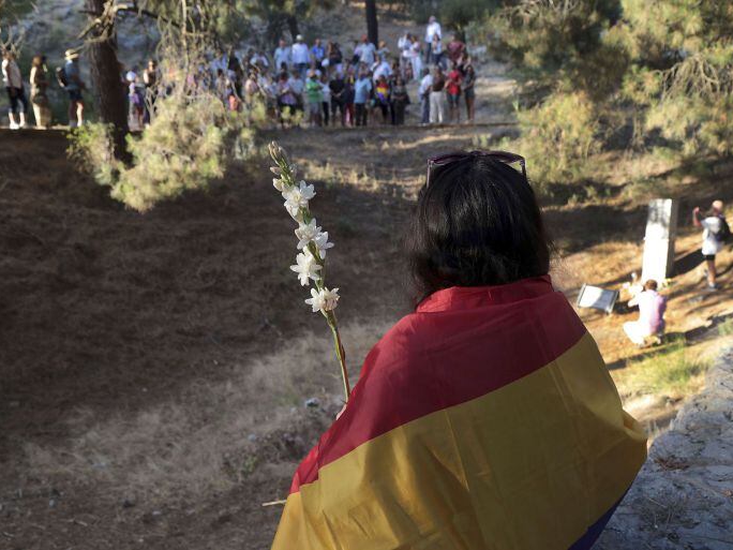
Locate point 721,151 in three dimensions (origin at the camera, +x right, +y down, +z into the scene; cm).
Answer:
(549, -190, 1173)

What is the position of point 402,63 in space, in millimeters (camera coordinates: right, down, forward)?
(1102, -6473, 23394)

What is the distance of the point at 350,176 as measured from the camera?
15.8 meters

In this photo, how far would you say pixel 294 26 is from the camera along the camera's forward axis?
95.1ft

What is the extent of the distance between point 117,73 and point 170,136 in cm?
181

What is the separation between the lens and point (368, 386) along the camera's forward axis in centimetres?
178

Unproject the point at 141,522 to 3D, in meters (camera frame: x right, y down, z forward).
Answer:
(-1.85, 2.04, 6.32)

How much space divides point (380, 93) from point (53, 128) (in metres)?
8.24

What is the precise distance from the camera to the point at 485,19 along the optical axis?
42.3 ft

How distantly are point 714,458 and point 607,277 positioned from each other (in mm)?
9467

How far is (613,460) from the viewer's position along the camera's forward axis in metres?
2.01

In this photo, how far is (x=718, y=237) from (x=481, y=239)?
10.8 m

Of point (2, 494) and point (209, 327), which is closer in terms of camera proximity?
point (2, 494)

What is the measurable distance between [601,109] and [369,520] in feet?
40.1

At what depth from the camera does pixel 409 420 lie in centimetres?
174

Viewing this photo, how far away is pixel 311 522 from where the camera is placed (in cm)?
181

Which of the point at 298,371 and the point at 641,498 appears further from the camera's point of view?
the point at 298,371

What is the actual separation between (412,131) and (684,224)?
676 centimetres

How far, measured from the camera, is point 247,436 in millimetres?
7930

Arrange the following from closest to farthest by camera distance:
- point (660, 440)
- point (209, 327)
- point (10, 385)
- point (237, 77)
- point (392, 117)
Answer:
point (660, 440), point (10, 385), point (209, 327), point (237, 77), point (392, 117)

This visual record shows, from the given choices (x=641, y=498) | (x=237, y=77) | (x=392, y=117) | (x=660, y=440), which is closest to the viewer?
(x=641, y=498)

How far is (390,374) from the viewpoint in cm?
176
